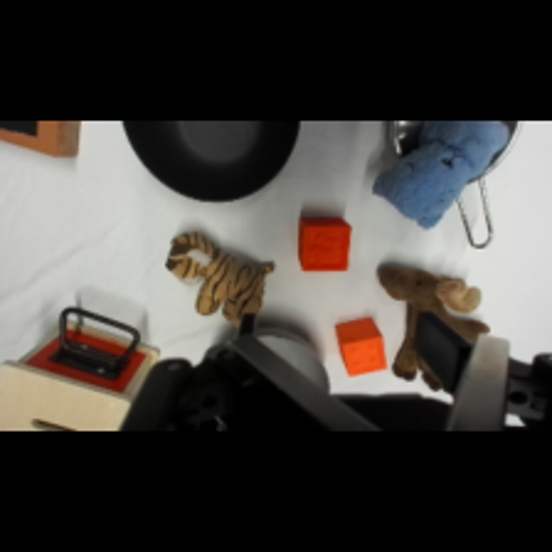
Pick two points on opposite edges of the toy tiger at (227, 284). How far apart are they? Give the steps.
Actual size ≈ 12.8 cm
Endpoints: (167, 259), (263, 299)
Size in pixels = √((263 − 167)² + (299 − 259)²) = 104 px
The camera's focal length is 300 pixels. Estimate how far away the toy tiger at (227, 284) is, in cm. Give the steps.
Distance from the camera = focal length × actual size ÷ size in pixels = 300 × 12.8 ÷ 104 = 36.9 cm
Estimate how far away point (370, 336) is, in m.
0.42
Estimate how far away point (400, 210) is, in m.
0.32
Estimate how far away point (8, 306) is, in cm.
43.2
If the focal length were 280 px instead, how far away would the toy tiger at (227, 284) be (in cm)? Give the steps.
Distance from the camera = focal length × actual size ÷ size in pixels = 280 × 12.8 ÷ 104 = 34.5 cm
